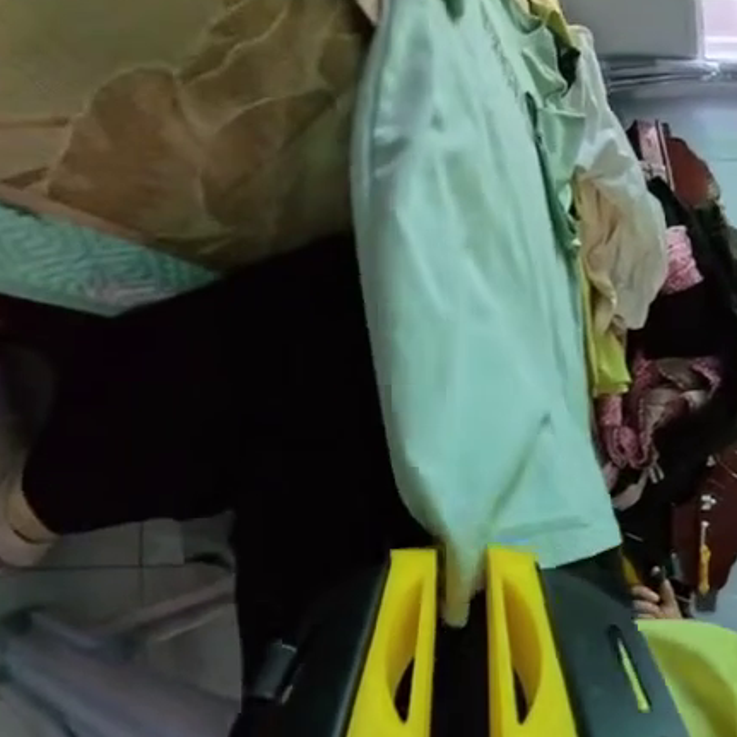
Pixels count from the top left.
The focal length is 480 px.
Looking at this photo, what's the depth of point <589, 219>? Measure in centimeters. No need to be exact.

79 centimeters

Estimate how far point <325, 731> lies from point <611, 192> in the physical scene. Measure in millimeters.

889 millimeters

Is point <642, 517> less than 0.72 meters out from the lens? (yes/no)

No

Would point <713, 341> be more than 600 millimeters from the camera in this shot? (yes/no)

Yes

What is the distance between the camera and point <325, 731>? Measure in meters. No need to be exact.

0.06 meters

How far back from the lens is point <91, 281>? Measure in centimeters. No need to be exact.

31 centimeters

